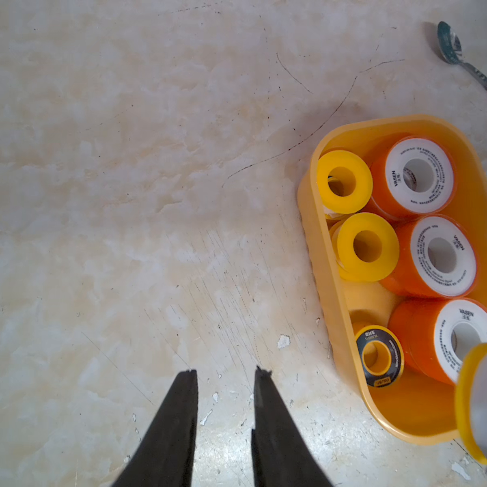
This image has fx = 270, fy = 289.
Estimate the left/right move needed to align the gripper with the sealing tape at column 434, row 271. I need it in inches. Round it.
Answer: 7 inches to the right
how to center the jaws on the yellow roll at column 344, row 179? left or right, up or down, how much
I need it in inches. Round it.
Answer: 5 inches to the right and 1 inch up
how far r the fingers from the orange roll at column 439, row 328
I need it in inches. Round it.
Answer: 9 inches
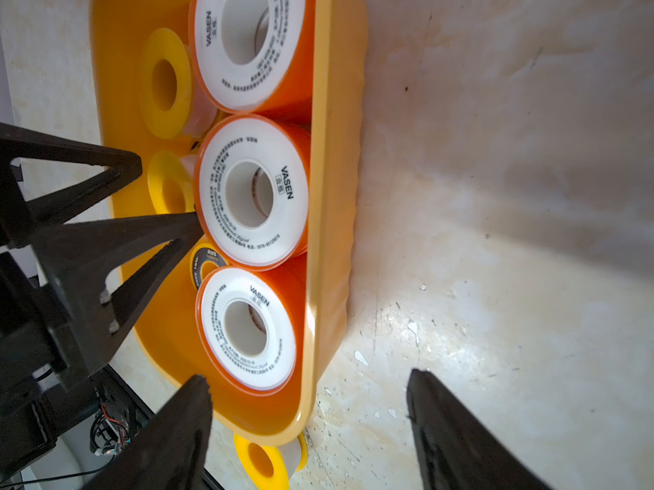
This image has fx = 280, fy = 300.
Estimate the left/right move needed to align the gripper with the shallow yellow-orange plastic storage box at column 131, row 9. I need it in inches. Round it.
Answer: 4 inches to the left
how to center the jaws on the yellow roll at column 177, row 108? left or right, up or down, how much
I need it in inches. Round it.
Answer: 3 inches to the left and 3 inches up
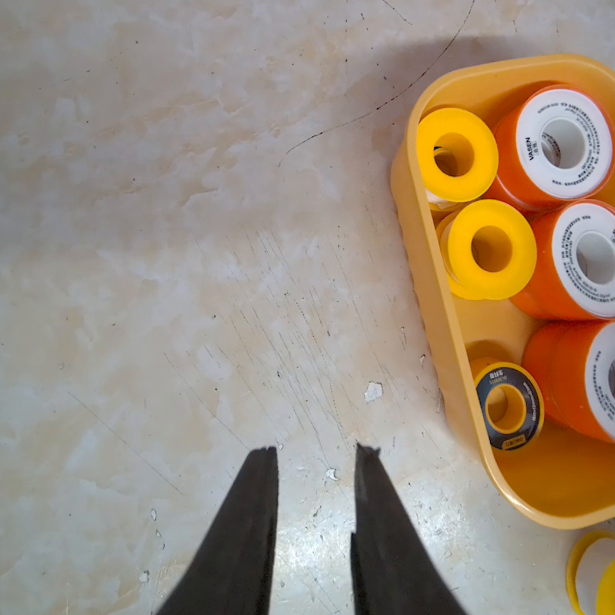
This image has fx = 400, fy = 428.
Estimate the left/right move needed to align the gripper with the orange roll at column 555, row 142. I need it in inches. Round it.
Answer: 6 inches to the right
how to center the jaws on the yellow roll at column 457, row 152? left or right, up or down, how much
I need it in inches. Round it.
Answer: 4 inches to the right and 1 inch up
